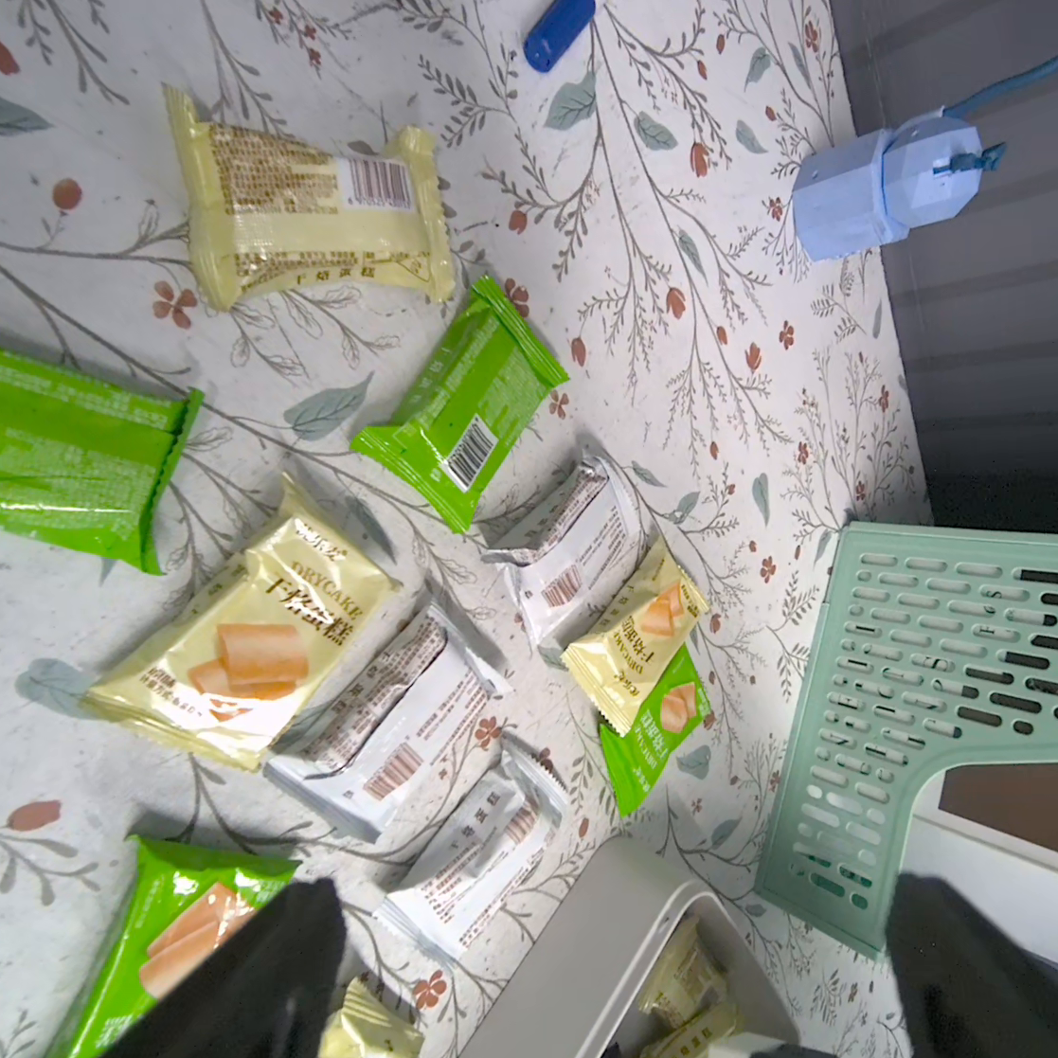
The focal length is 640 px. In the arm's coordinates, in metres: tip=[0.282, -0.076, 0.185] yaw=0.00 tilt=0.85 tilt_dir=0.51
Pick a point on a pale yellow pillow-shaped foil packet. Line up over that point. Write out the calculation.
Pale yellow pillow-shaped foil packet: at (212, 687)
Where the gripper would land: (271, 689)
Offset right in the image ≈ -0.016 m
Offset up in the image ≈ 0.003 m
Image right, in the arm's axes = (cos(yaw), sin(yaw)) = (cos(0.00), sin(0.00)) = (1.000, 0.000)
Image up, in the arm's axes = (-sin(yaw), cos(yaw)) = (0.000, 1.000)
Move = offset right × image right + offset up × image up = -0.016 × (1.000, 0.000) + 0.003 × (0.000, 1.000) = (-0.016, 0.003) m
New position = tip + move = (0.282, -0.076) + (-0.016, 0.003) = (0.266, -0.073) m
Distance to move = √((-0.016)² + 0.003²) = 0.016 m
Lined up before the move (within 0.02 m)? 0.016 < 0.02, so yes
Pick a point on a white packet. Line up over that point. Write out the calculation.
White packet: at (490, 841)
Where the gripper would land: (271, 689)
Offset right in the image ≈ 0.081 m
Offset up in the image ≈ -0.079 m
Image right, in the arm's axes = (cos(yaw), sin(yaw)) = (cos(0.00), sin(0.00)) = (1.000, 0.000)
Image up, in the arm's axes = (-sin(yaw), cos(yaw)) = (0.000, 1.000)
Move = offset right × image right + offset up × image up = 0.081 × (1.000, 0.000) + (-0.079) × (0.000, 1.000) = (0.081, -0.079) m
New position = tip + move = (0.282, -0.076) + (0.081, -0.079) = (0.363, -0.155) m
Distance to move = √(0.081² + (-0.079)²) = 0.113 m
Lined up before the move (within 0.02 m)? 0.113 ≥ 0.02, so no
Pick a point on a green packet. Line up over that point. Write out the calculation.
Green packet: at (490, 375)
Where the gripper would land: (271, 689)
Offset right in the image ≈ 0.085 m
Offset up in the image ≈ 0.101 m
Image right, in the arm's axes = (cos(yaw), sin(yaw)) = (cos(0.00), sin(0.00)) = (1.000, 0.000)
Image up, in the arm's axes = (-sin(yaw), cos(yaw)) = (0.000, 1.000)
Move = offset right × image right + offset up × image up = 0.085 × (1.000, 0.000) + 0.101 × (0.000, 1.000) = (0.085, 0.101) m
New position = tip + move = (0.282, -0.076) + (0.085, 0.101) = (0.367, 0.025) m
Distance to move = √(0.085² + 0.101²) = 0.132 m
Lined up before the move (within 0.02 m)? 0.132 ≥ 0.02, so no
